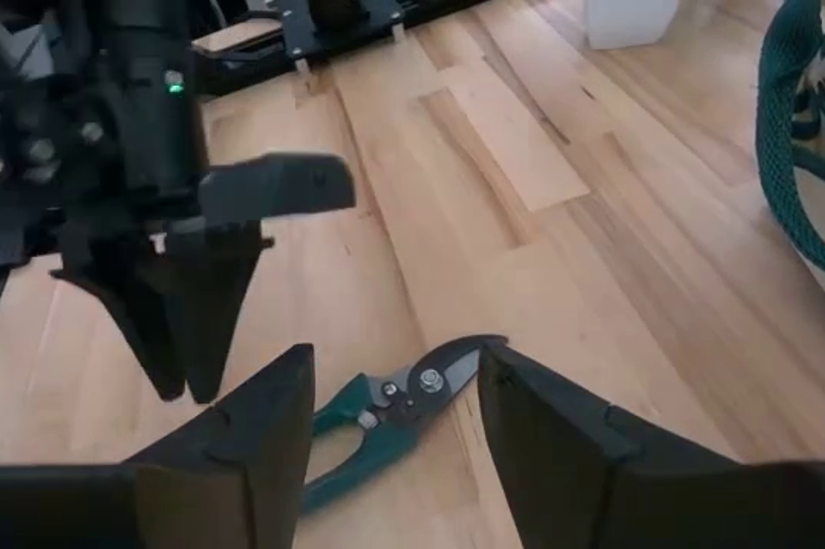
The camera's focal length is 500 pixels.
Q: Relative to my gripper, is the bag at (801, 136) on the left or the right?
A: right
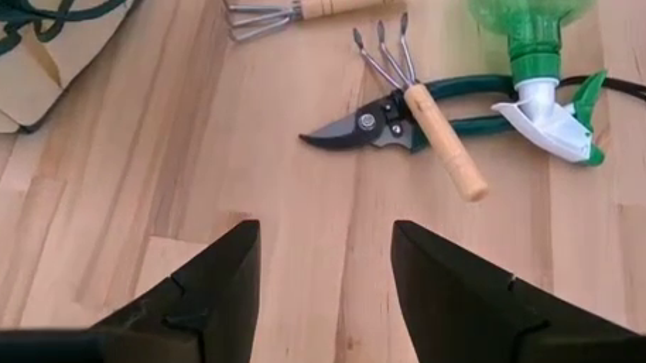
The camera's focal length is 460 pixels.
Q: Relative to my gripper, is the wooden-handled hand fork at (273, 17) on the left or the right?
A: left
